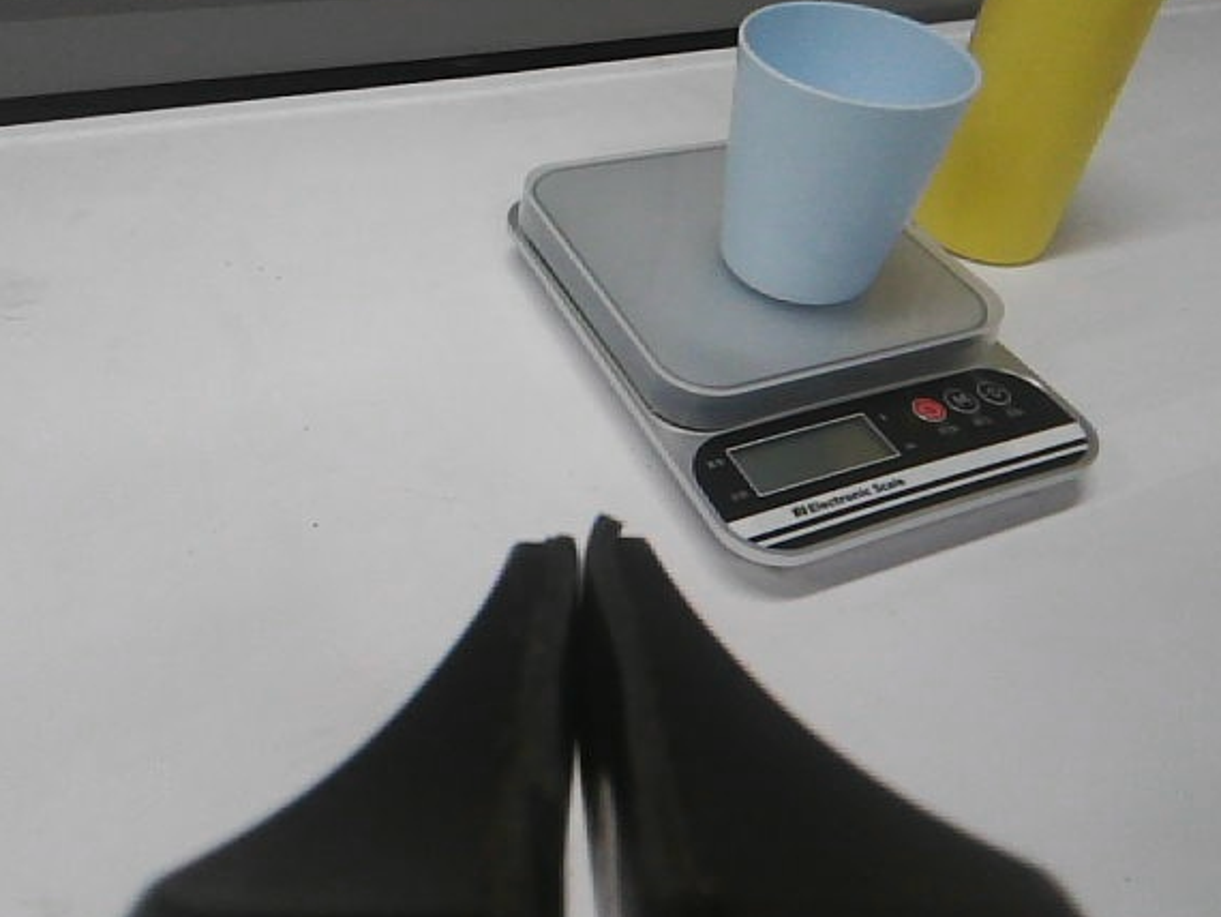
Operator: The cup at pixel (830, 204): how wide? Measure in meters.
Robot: Around 0.065 m.
